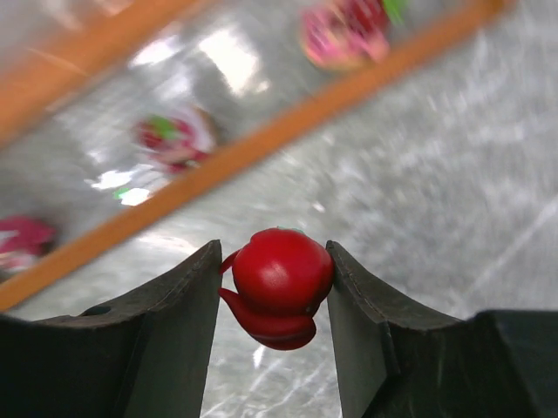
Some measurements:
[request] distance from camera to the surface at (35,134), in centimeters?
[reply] 29.9 cm
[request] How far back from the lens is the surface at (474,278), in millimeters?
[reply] 277 mm
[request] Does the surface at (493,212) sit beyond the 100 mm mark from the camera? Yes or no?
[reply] yes
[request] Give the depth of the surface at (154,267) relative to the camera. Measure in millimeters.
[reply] 301 mm
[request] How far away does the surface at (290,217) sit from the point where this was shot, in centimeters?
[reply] 28.7 cm
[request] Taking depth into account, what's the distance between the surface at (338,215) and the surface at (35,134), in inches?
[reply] 10.8 in
